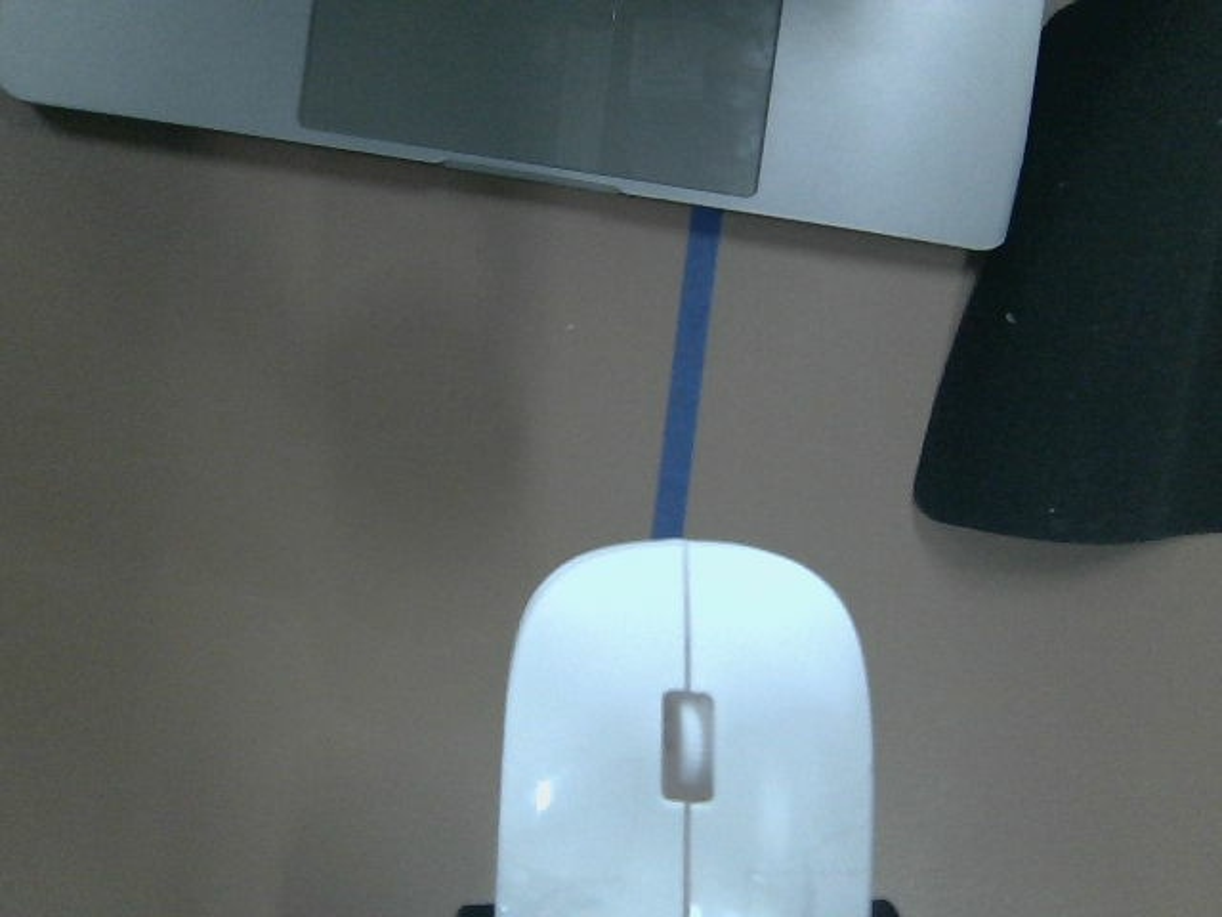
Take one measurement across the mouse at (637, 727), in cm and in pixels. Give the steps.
Physical size ≈ 5.1 cm
Edges: (505, 727), (869, 727)
Apparent size = 869 - 505 = 364 px
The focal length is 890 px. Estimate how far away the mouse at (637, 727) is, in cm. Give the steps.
Distance from the camera = focal length · physical size / apparent size = 890 · 5.1 / 364 = 12.5 cm
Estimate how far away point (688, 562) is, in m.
0.12
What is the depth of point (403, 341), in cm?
27.0
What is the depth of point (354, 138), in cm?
26.0
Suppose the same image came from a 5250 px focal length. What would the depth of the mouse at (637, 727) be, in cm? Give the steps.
Distance from the camera = focal length · physical size / apparent size = 5250 · 5.1 / 364 = 73.6 cm
